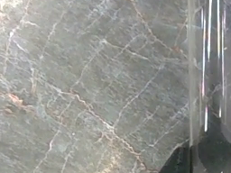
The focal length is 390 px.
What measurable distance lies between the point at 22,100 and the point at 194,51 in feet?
0.212

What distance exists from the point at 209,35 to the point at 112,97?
0.043 m

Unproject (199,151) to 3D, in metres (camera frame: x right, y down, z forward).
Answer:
(0.033, 0.026, 0.150)

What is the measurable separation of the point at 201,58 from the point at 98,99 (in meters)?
0.041

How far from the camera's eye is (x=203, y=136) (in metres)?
0.149

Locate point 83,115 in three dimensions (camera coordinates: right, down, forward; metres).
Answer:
(-0.011, 0.011, 0.153)

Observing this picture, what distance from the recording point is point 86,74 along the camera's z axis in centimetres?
15.0

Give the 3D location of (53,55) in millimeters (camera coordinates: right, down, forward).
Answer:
(-21, -11, 150)

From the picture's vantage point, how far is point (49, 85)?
0.499 ft

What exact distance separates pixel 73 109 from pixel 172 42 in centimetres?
4.4

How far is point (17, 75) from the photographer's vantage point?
0.502ft

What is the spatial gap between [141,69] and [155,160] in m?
0.036

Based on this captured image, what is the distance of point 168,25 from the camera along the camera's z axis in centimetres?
14.2

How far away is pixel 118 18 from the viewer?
0.144 metres

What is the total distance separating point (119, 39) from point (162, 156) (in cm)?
4.8

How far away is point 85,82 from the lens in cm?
15.0

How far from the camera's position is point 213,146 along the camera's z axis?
0.488ft

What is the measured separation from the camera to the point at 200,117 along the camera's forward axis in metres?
0.148
